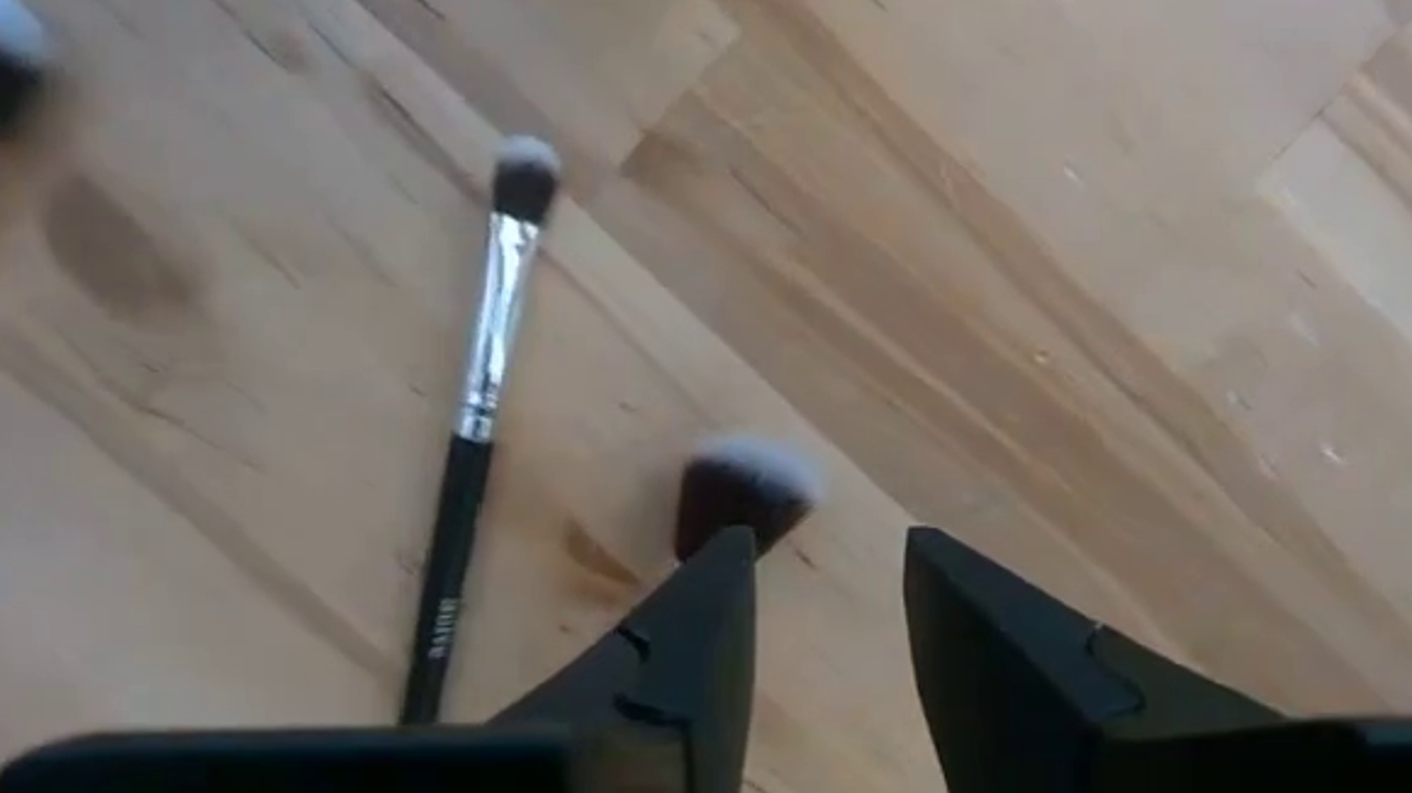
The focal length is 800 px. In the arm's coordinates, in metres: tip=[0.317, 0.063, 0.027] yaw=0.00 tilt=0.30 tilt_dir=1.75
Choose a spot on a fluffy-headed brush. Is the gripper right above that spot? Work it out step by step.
Fluffy-headed brush: at (751, 490)
Spot straight below the gripper: (832, 507)
Offset right in the image ~ -0.015 m
Offset up in the image ~ 0.004 m
Image right, in the arm's axes = (cos(yaw), sin(yaw)) = (cos(0.00), sin(0.00)) = (1.000, 0.000)
Image up, in the arm's axes = (-sin(yaw), cos(yaw)) = (0.000, 1.000)
Move = offset right * image right + offset up * image up = -0.015 * (1.000, 0.000) + 0.004 * (0.000, 1.000) = (-0.015, 0.004) m
Target = tip + move = (0.317, 0.063) + (-0.015, 0.004) = (0.302, 0.067) m
Distance to move = sqrt((-0.015)**2 + 0.004**2) = 0.016 m
Lined up (within 0.02 m)? 0.016 < 0.02, so yes
